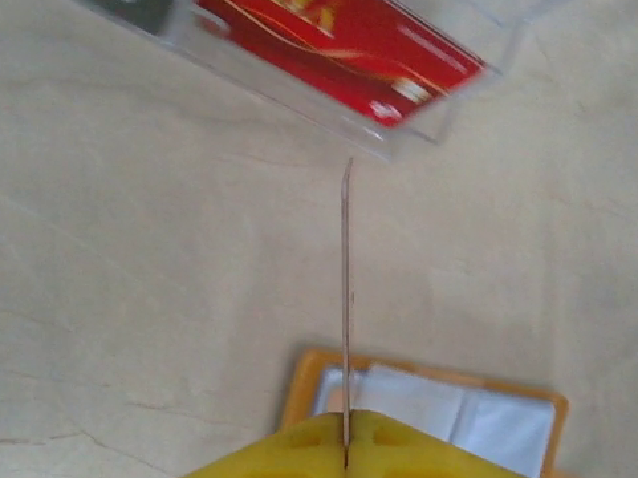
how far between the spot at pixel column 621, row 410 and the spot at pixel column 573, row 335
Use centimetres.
6.8
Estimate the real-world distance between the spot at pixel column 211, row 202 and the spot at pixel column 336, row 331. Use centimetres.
7.4
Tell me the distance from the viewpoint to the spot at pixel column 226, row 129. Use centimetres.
19.3
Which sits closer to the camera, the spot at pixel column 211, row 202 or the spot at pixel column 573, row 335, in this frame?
spot at pixel column 211, row 202
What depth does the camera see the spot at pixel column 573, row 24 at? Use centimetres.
25.7
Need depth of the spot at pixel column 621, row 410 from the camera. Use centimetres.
29.8
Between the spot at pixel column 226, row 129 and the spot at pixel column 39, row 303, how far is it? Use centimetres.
8.6
